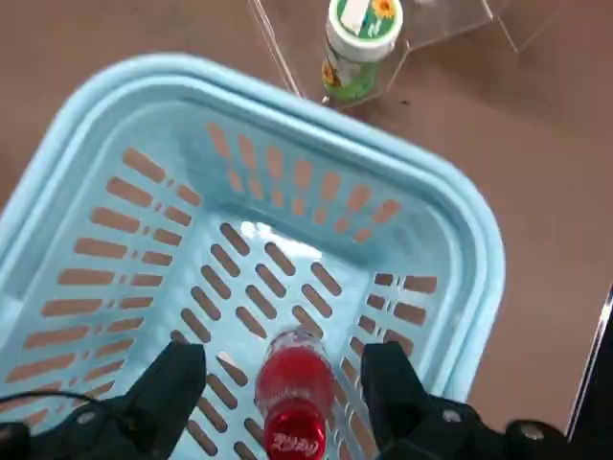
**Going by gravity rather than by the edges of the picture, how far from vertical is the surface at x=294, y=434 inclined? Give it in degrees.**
86°.

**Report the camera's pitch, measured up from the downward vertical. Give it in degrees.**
8°.

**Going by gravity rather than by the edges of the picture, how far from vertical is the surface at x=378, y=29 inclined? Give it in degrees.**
84°.

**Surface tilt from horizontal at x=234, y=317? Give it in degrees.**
0°.

